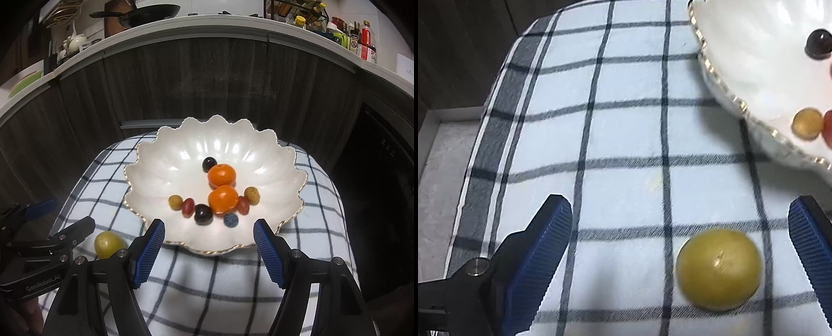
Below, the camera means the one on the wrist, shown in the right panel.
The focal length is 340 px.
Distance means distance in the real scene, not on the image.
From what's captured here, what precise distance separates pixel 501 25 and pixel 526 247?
2.154 ft

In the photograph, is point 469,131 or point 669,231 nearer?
point 669,231

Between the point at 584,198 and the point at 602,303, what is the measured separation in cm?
7.3

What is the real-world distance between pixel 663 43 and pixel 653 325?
0.796 ft

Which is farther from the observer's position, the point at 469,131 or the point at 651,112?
the point at 469,131

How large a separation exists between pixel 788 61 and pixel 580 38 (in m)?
0.20

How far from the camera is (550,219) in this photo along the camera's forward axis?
103 millimetres

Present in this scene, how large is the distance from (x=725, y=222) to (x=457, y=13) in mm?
667

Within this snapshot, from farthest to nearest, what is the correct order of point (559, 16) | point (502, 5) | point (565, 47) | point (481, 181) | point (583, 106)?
point (502, 5), point (559, 16), point (565, 47), point (583, 106), point (481, 181)

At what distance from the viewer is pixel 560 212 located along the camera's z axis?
0.11 m

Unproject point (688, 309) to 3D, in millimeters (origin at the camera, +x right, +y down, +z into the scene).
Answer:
(34, 85, 186)

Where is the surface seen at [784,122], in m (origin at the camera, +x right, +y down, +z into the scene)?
(0.119, -0.032, 0.232)

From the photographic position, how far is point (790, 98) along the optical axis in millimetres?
247

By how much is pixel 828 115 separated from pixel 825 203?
2.61 inches

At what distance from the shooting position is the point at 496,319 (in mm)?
69

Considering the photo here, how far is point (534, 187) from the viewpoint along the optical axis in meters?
0.24

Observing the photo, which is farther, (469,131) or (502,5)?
(469,131)

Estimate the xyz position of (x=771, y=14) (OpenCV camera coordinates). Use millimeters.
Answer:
(143, -149, 285)

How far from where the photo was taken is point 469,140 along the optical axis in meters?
0.90

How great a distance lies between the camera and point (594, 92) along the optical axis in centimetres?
27.9

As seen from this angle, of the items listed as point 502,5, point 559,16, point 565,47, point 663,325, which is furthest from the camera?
point 502,5

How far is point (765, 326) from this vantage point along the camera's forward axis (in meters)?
0.17

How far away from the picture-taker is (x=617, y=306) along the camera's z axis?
0.19m
